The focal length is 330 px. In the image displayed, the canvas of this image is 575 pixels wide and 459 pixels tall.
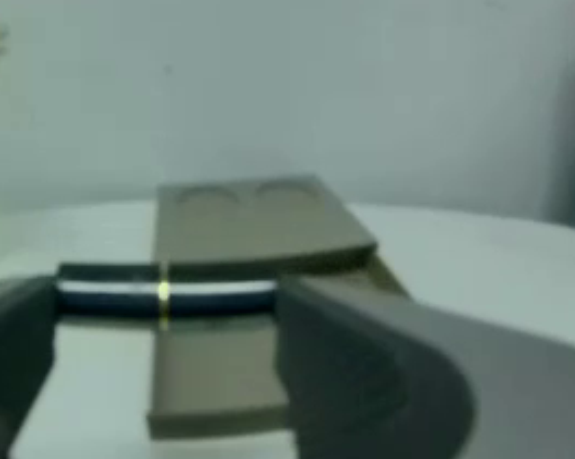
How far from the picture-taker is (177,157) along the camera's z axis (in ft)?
1.654

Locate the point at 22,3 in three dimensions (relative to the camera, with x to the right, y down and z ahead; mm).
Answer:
(-393, -338, 305)

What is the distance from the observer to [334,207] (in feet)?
1.449

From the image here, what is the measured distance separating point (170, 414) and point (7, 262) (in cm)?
30.0

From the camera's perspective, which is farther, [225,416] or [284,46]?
[284,46]

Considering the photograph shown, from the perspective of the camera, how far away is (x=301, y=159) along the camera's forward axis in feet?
1.821

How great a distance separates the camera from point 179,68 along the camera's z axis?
16.96 inches

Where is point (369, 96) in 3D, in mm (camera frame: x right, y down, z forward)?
(142, -205, 527)

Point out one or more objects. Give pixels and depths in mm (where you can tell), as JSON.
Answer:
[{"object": "gold band", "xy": [164, 290]}, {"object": "open brown cardboard box", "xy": [258, 220], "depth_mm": 402}]

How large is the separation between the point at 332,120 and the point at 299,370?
487 mm

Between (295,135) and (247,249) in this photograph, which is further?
(295,135)

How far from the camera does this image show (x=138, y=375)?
0.262 metres

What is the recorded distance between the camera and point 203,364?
281 millimetres

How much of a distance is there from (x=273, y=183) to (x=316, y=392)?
0.413 m

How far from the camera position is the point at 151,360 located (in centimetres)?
27.8

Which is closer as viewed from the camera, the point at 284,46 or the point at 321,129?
the point at 284,46

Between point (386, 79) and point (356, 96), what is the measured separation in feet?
0.196

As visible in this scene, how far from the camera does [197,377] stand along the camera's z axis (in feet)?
0.884
